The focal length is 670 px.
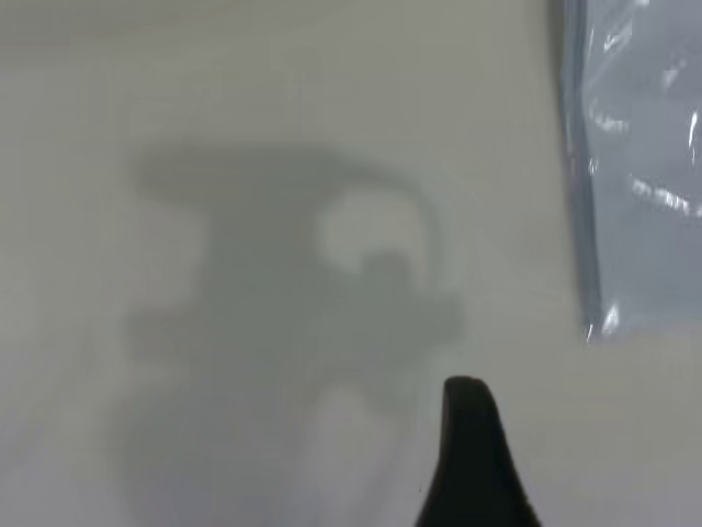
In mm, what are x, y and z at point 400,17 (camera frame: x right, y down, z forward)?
(20, -123, 326)

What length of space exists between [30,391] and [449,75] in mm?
251

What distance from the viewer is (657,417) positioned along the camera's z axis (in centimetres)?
36.6

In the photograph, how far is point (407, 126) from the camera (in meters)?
0.332

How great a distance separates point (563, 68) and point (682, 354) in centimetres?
16.4

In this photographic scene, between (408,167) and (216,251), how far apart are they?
0.103 meters

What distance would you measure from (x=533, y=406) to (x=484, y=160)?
0.431ft

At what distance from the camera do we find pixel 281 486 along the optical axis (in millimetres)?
340

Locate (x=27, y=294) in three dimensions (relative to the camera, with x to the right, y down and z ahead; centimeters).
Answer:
(-15.4, 1.1, 31.6)

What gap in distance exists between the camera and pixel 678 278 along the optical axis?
1.167 feet

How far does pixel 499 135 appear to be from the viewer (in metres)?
0.338

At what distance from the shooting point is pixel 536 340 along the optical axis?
35.2 centimetres

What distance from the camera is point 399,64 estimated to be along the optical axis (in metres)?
0.328

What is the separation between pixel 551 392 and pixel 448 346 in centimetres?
6.2

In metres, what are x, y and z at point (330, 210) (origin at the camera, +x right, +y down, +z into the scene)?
(-0.014, -0.030, 0.331)

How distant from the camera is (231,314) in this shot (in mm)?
329

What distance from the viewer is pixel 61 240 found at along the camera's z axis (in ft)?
1.036

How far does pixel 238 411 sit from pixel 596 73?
244 millimetres
